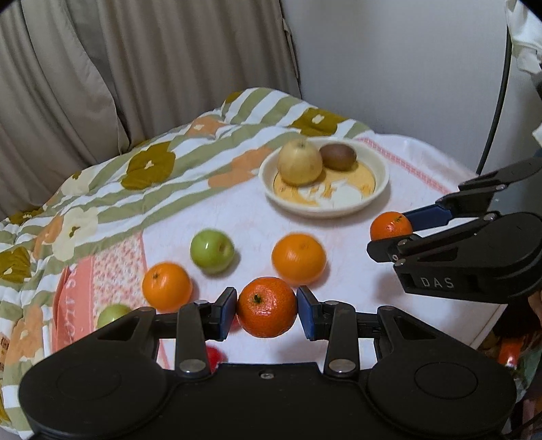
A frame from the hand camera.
depth reading for the spot at (78, 118) - 89.2 centimeters
Distance (the spot at (231, 147), the spot at (359, 134)) - 44.2 centimeters
estimated depth of the spot at (396, 127) - 94.8 centimeters
depth at the spot at (231, 147) - 87.9 centimeters
the spot at (277, 284) z distance from camera - 14.4 centimeters
nearest pick (the spot at (143, 239), the spot at (266, 50)) - the spot at (143, 239)
Euclidean the spot at (143, 239)–the spot at (266, 50) - 136.3 centimeters
